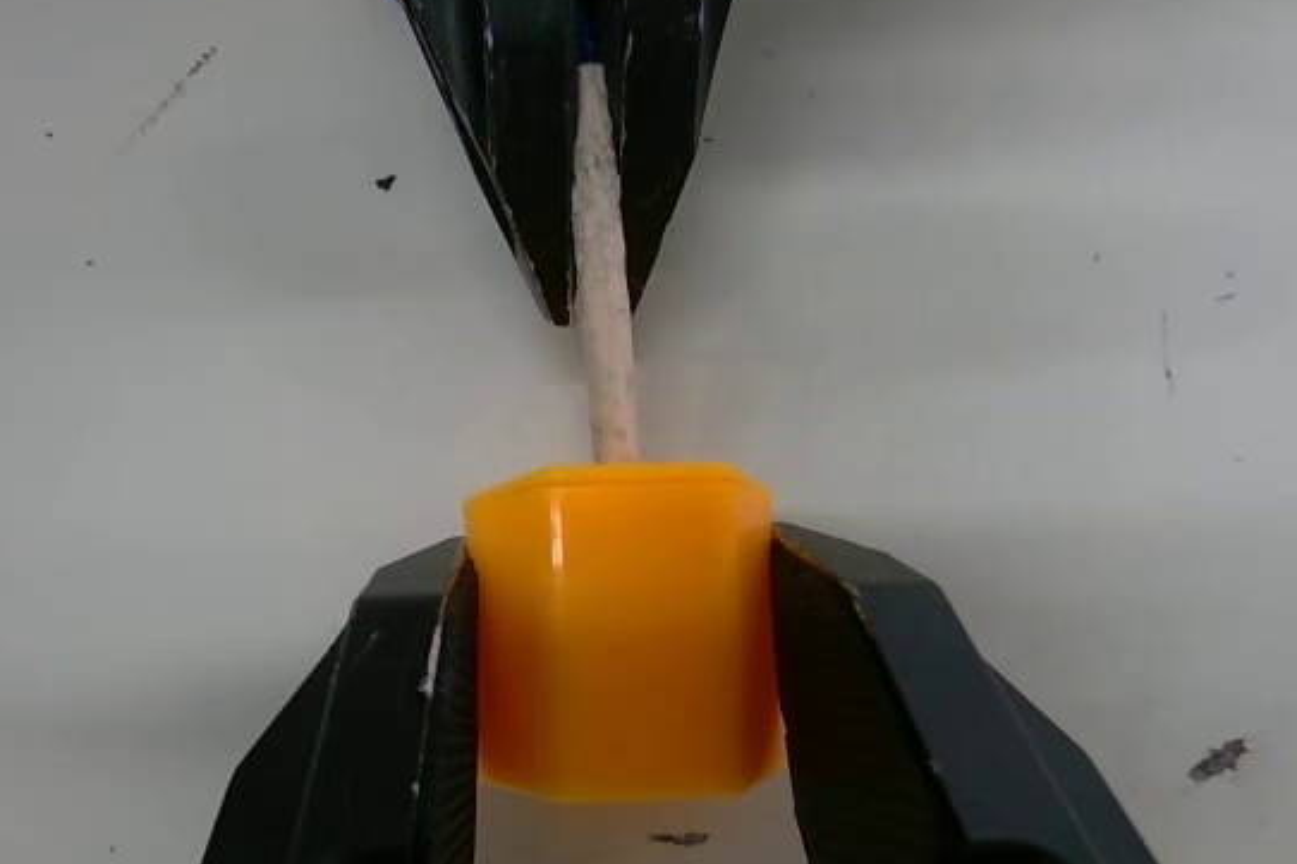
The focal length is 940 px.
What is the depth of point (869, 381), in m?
0.113
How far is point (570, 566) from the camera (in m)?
0.086
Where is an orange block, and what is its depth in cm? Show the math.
Pixel: (623, 573)
Endpoints: (615, 464), (634, 798)
Size in the image = sqrt((634 - 615)^2 + (798 - 464)^2) = 335 px
Physical size ≈ 3.1 cm
Depth = focal length * physical size / size in the image = 940 * 3.1 / 335 = 8.7 cm
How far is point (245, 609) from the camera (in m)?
0.109
